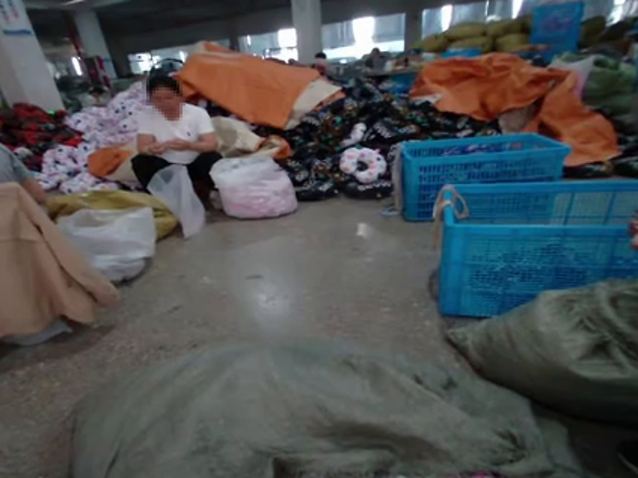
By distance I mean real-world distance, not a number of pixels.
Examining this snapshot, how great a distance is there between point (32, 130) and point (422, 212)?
11.650 ft

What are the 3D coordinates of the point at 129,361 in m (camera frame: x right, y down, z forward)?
(-0.563, 0.482, 1.287)

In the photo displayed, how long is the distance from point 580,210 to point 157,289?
62.03 inches

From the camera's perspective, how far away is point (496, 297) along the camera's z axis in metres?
1.480

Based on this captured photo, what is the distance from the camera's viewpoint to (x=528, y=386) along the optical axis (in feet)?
3.433

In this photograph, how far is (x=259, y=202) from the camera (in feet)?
7.994

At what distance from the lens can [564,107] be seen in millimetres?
3348

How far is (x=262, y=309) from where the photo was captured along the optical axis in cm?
158.5

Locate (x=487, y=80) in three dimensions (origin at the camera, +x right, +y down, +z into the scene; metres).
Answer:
(1.197, -1.497, 3.626)

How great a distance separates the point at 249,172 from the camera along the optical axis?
253.2 cm

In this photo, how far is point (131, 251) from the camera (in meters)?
1.781

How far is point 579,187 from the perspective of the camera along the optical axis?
168.5 cm

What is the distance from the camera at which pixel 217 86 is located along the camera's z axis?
339.2 cm

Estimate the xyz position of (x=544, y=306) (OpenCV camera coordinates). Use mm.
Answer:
(487, 199, 1052)

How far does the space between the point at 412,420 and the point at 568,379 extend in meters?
0.399
